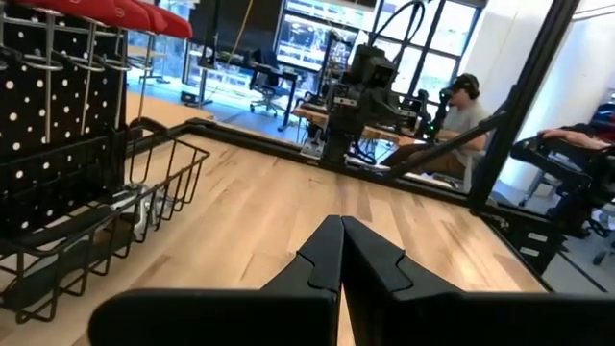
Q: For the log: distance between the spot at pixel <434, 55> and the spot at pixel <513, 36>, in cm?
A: 84.6 centimeters
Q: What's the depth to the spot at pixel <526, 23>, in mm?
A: 3364 millimeters
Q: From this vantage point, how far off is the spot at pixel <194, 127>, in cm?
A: 76.3 centimeters
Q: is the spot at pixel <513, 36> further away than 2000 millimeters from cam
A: yes
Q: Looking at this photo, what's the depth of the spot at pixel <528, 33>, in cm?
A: 338.0 centimeters
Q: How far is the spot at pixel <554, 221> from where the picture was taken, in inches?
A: 30.2 inches
